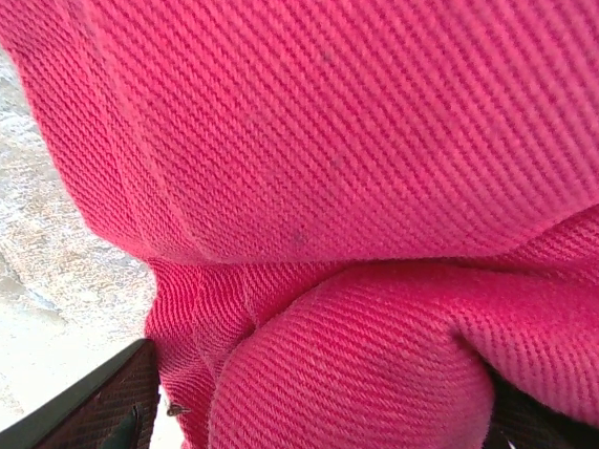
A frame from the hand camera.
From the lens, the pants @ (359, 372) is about 60 millimetres away.
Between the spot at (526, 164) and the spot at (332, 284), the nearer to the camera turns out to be the spot at (526, 164).
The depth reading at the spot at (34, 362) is 132 millimetres.
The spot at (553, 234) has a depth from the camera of 63 millimetres.
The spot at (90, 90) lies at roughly 63 millimetres from the camera.
